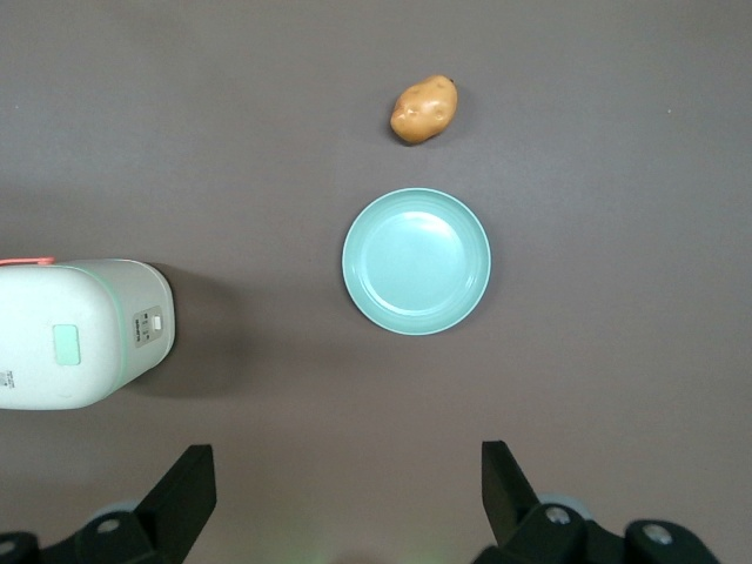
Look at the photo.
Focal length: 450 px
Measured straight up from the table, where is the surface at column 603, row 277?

0.0 cm

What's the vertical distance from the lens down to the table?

63.2 cm

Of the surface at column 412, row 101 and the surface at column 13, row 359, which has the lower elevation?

the surface at column 412, row 101

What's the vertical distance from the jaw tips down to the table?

48.6 cm

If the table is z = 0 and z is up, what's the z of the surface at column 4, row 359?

18.1 cm

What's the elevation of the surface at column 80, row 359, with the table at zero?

17.9 cm

